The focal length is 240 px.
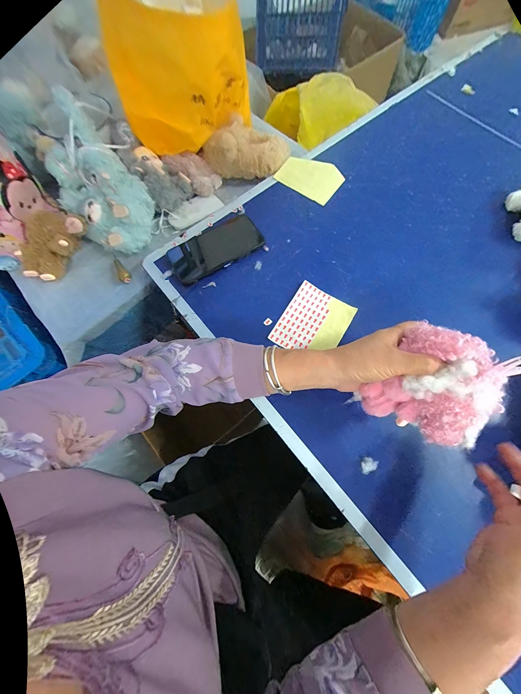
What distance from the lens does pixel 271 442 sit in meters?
0.492

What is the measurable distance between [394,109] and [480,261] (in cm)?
40.8

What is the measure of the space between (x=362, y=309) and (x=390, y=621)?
37.2 cm

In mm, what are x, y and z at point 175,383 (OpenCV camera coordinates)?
(-110, 47, 312)

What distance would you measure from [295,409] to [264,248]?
287mm

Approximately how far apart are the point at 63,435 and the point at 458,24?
107.83 inches

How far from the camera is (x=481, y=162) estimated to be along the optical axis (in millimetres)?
480

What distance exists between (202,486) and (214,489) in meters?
0.024

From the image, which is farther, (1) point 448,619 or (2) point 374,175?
(2) point 374,175

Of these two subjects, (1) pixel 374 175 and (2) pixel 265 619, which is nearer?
(1) pixel 374 175

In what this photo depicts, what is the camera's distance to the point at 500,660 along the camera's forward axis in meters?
0.183

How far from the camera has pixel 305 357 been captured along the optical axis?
293mm

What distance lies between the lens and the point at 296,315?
398mm

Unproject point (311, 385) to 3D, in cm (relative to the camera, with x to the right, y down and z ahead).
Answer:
(6.5, 4.9, 30.4)

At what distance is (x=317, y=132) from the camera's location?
0.716 m

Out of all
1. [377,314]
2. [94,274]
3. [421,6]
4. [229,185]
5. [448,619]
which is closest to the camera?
[448,619]

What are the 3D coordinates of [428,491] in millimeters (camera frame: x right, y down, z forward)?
(218, 188, 314)

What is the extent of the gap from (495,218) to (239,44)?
544mm

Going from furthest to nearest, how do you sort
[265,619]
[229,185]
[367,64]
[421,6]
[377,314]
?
[421,6] > [367,64] > [265,619] > [229,185] > [377,314]

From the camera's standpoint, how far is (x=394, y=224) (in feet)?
1.482

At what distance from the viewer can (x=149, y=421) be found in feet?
1.007

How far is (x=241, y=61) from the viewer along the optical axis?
1.422 ft

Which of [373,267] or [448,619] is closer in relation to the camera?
[448,619]
